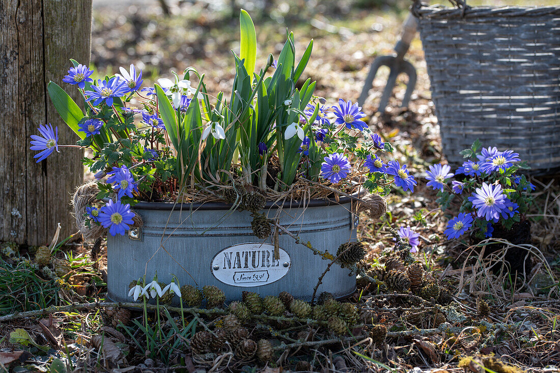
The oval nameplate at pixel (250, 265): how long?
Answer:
approx. 9.1 centimetres
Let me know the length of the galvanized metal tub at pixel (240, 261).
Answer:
approx. 27.9 centimetres
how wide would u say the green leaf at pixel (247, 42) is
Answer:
approx. 1.7 centimetres
